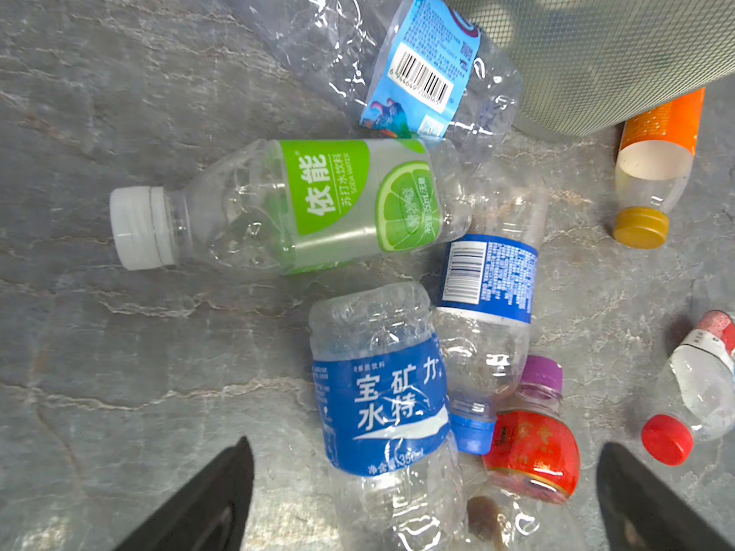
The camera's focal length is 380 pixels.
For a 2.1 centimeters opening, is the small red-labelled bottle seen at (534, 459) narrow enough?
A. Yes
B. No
B. No

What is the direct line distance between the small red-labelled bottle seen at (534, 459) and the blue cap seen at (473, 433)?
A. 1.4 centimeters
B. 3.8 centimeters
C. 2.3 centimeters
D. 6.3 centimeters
B. 3.8 centimeters

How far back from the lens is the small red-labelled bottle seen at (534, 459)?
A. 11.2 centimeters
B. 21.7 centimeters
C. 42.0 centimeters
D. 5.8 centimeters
B. 21.7 centimeters

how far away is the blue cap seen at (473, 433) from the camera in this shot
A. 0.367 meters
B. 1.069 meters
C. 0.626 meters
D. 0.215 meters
D. 0.215 meters

